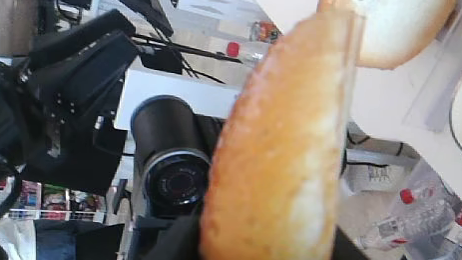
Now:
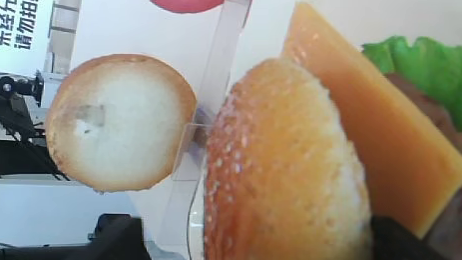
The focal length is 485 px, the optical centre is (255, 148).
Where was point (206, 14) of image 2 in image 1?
out of view
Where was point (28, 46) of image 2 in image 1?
out of view
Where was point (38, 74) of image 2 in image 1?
out of view
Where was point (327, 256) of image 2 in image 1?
out of view
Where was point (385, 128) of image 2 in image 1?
out of view
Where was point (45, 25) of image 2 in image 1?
out of view
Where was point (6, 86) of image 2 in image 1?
out of view
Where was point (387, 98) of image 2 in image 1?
out of view
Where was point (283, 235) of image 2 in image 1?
out of view
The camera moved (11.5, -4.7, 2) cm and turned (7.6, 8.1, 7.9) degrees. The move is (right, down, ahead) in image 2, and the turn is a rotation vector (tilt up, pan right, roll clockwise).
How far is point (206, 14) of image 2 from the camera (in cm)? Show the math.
In image 1: out of view, so can't triangulate
Estimated depth ≈ 36.6 cm
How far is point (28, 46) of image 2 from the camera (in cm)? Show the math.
In image 1: out of view, so can't triangulate
Estimated depth ≈ 269.2 cm
